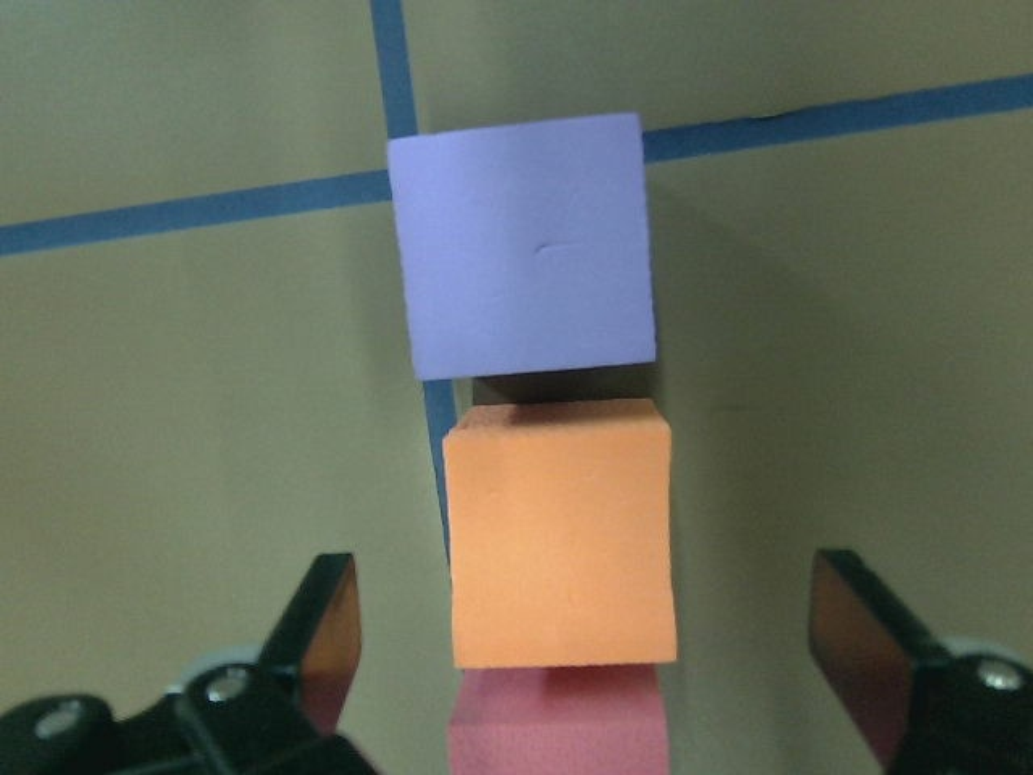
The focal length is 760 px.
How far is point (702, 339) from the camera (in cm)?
24.2
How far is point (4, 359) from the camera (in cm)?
26.1
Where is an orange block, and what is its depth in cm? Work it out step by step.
Pixel: (557, 485)
Endpoints: (450, 537), (668, 530)
Size in the image = √((668 - 450)² + (537 - 530)²) = 218 px
Real size ≈ 5.5 cm
Distance from the camera = focal length × real size / size in the image = 760 × 5.5 / 218 = 19.2 cm
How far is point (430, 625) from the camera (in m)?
0.26
